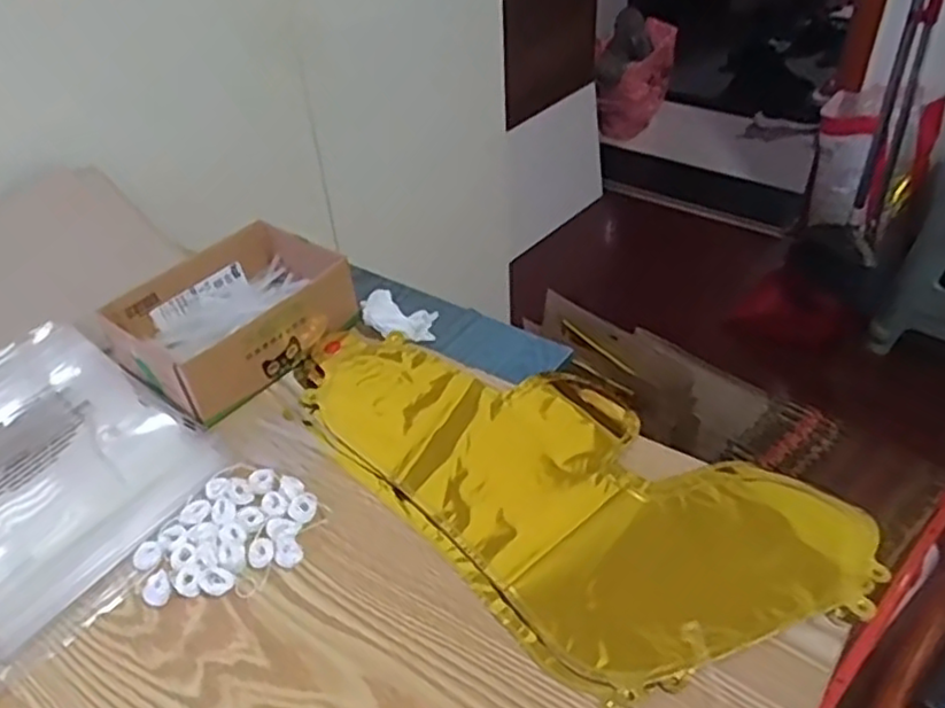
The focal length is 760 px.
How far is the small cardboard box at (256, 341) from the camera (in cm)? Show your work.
Endpoints: (131, 373), (341, 255)
Real span ≈ 21.5 cm
Span in the image = √((341 − 131)² + (373 − 255)²) = 241 px
Distance = focal length × real span / span in the image = 760 × 21.5 / 241 = 67.8 cm
